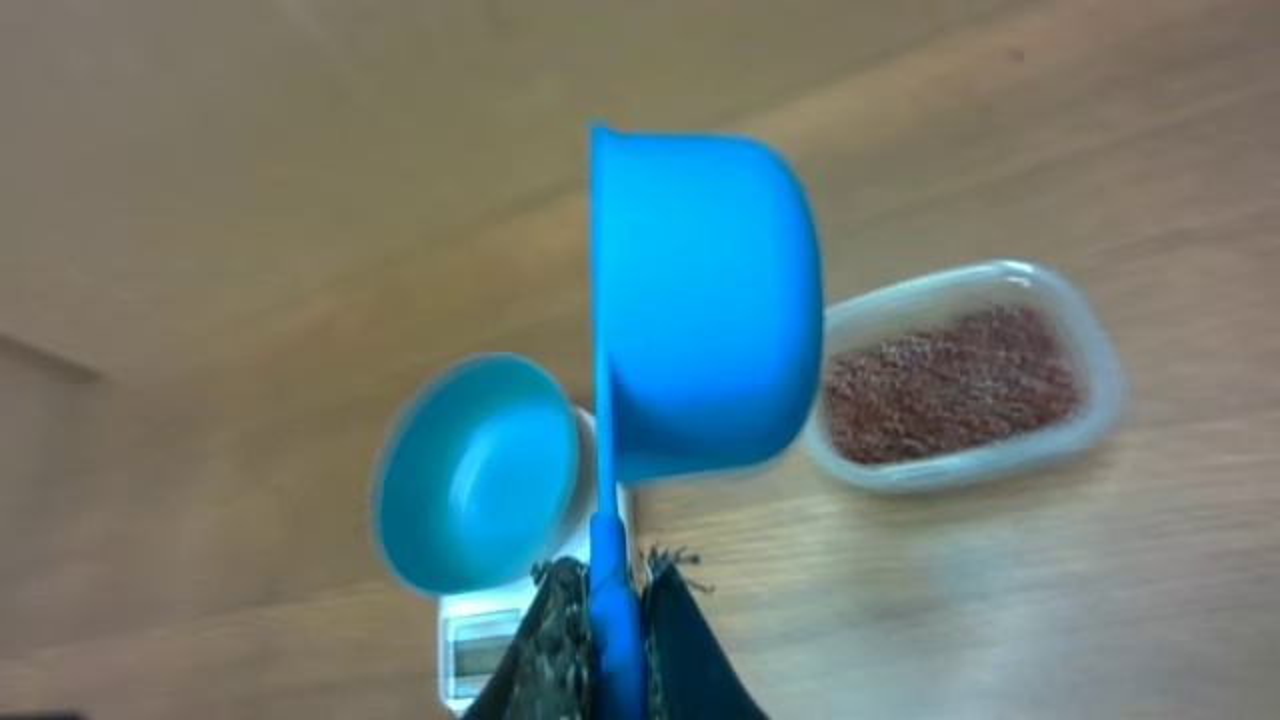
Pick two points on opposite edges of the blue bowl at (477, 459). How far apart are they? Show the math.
Physical size ≈ 16.4 cm
Edges: (476, 357), (476, 589)
Size in pixels = 589 - 357 = 232 px
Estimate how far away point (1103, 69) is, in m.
0.474
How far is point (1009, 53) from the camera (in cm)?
51.5
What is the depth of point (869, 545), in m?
0.404
